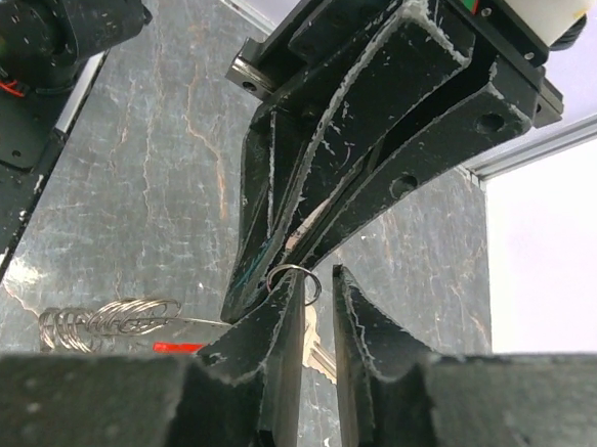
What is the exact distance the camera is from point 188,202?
472 millimetres

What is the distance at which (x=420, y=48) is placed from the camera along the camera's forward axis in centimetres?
10.4

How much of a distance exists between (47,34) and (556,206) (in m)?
0.797

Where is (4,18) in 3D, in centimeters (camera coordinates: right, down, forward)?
(-20.4, -14.2, 31.8)

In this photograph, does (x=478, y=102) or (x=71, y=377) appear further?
(x=478, y=102)

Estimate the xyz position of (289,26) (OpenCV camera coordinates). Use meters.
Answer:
(-0.003, -0.066, 0.148)

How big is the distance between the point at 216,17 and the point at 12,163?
1.039 feet

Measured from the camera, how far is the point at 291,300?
0.361 ft

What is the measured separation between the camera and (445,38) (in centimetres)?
10.2

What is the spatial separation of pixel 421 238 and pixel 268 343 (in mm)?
655

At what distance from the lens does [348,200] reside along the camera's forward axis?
5.51 inches

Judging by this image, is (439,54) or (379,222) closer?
(439,54)

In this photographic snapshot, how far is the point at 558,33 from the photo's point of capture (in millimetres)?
118

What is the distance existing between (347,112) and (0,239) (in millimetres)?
349

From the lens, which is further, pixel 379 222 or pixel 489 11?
pixel 379 222

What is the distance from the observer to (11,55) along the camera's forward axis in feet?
1.179

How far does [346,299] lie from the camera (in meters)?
0.109

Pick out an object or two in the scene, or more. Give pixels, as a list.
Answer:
- keyring [295,267]
